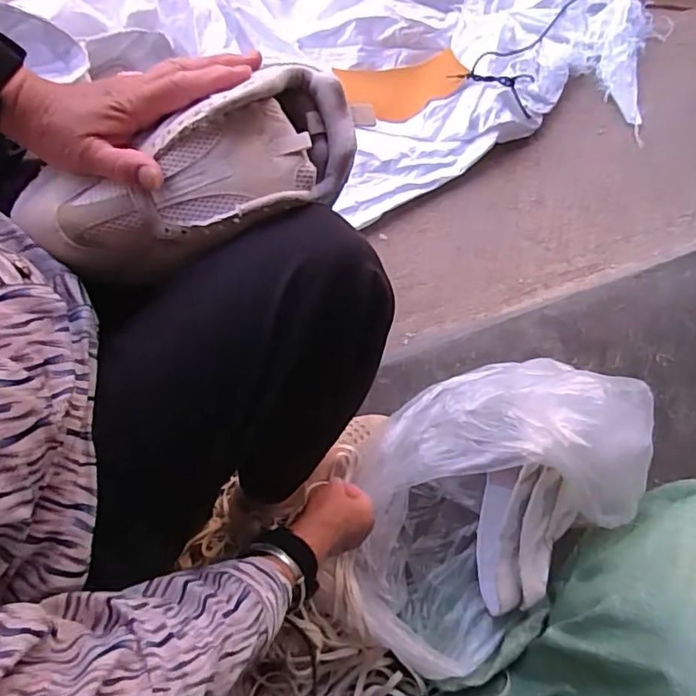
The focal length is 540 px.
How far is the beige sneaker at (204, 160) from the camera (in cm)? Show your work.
Edges: (32, 240), (345, 93)
Physical span across the view ≈ 25.1 cm
Span in pixels = √((345 − 32)² + (240 − 93)²) = 346 px
Depth = focal length × physical span / span in pixels = 540 × 25.1 / 346 = 39.2 cm
